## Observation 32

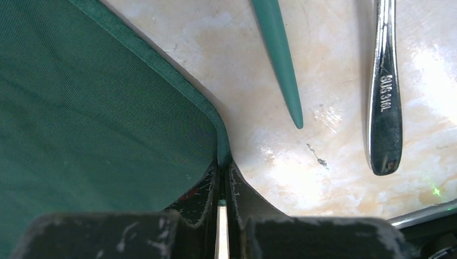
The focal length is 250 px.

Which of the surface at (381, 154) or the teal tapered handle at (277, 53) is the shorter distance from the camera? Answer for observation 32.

The teal tapered handle at (277, 53), by the look of it.

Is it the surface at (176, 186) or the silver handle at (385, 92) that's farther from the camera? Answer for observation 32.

It would be the surface at (176, 186).

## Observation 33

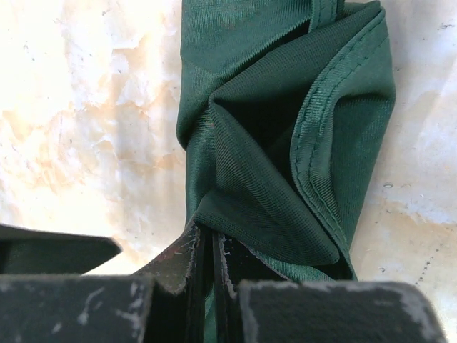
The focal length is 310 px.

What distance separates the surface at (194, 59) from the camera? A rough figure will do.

5 in or so.

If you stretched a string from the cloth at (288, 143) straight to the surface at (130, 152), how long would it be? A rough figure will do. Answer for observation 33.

Around 4 in, point to point.

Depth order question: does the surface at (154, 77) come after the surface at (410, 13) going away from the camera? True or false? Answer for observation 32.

True.

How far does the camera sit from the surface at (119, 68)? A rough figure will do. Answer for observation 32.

Maybe 5 in.

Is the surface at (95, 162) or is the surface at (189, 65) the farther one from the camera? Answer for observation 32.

The surface at (95, 162) is the more distant one.

